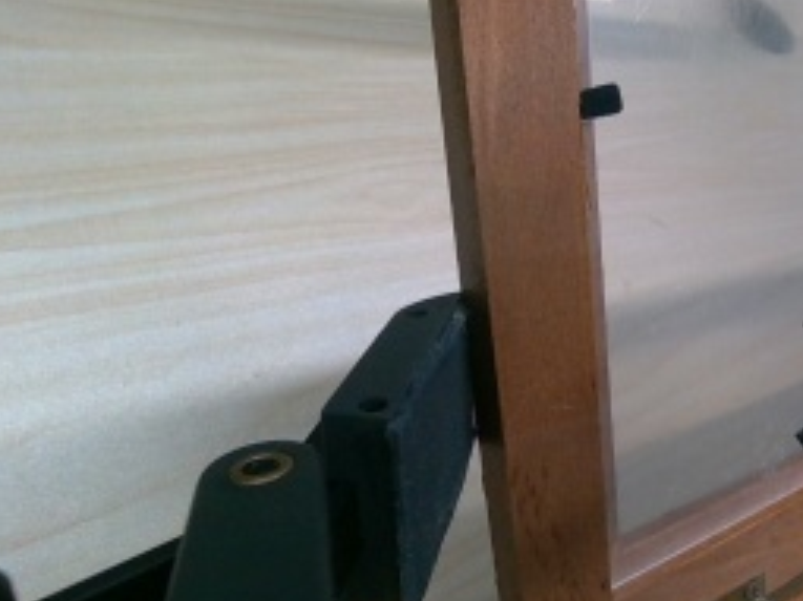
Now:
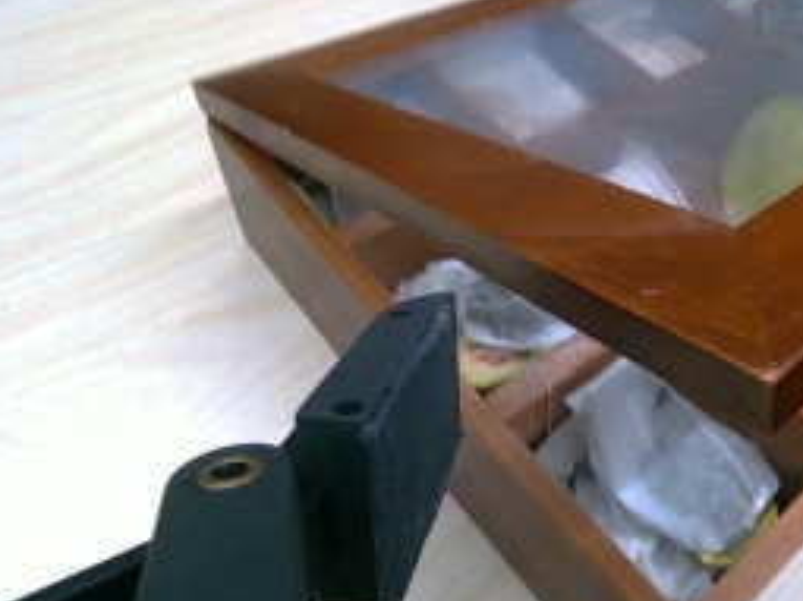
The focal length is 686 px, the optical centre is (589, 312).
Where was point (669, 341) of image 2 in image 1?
on the gripper
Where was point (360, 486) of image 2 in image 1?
on the gripper
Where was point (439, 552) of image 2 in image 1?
out of view
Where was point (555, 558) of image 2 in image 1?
out of view
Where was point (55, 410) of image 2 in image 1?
out of view
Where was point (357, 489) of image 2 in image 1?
on the gripper
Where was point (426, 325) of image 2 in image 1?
on the gripper
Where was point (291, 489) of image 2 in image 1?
on the gripper
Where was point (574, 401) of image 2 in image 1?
out of view
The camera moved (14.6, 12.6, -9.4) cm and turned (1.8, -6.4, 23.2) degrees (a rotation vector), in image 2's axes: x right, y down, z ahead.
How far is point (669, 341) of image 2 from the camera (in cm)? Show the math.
Same point in image 1: it moves with the camera, so can't triangulate
Estimated depth ≈ 7.3 cm
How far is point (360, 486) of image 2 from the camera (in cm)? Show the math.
Same point in image 1: it moves with the camera, so can't triangulate
Estimated depth ≈ 6.7 cm
